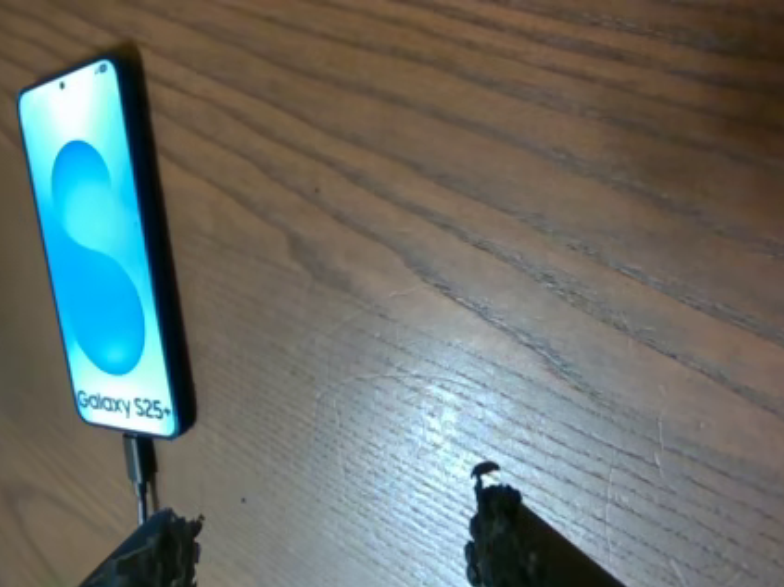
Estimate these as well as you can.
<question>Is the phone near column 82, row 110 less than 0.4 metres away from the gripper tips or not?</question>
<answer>yes</answer>
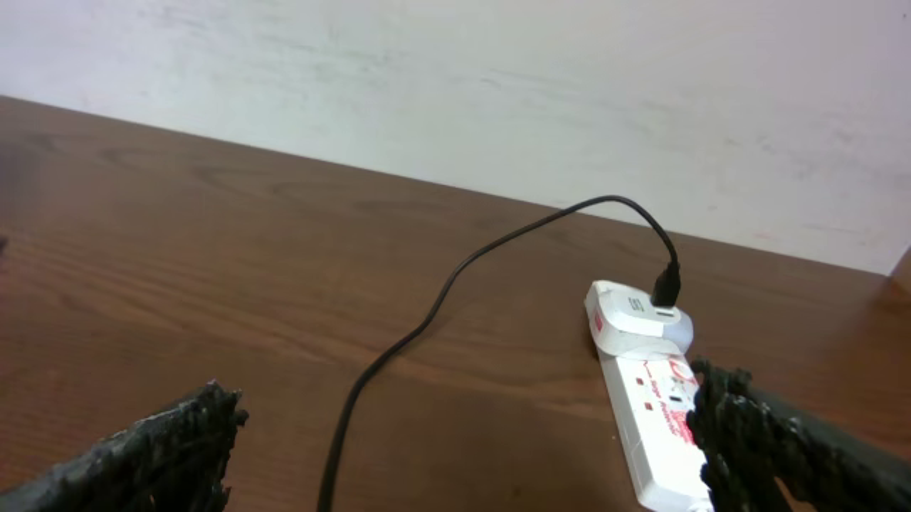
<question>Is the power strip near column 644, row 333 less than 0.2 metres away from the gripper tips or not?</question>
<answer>no</answer>
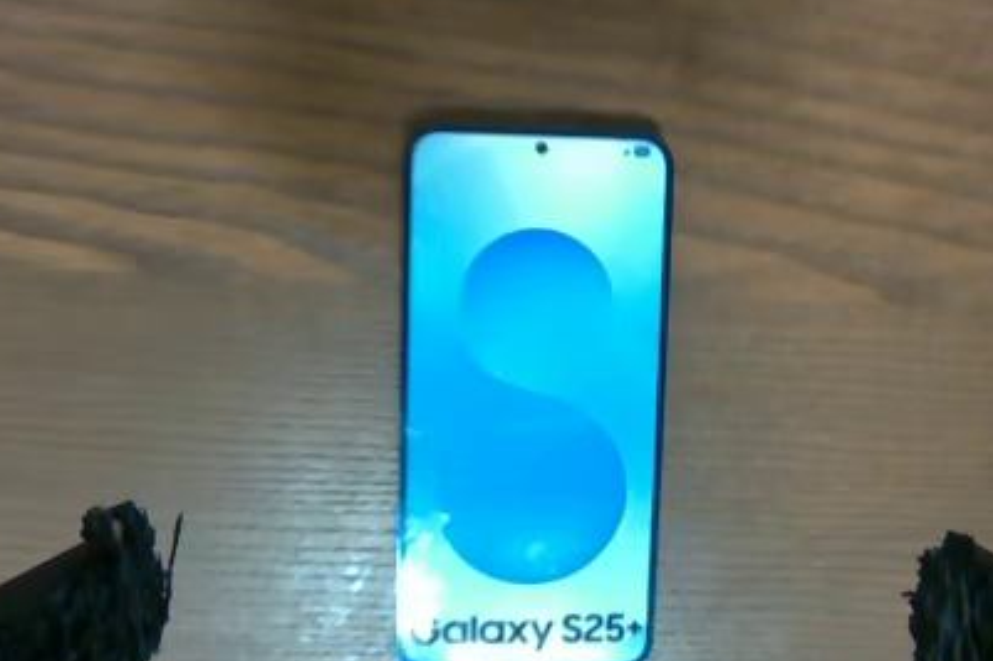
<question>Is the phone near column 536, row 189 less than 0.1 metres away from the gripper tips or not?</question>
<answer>no</answer>
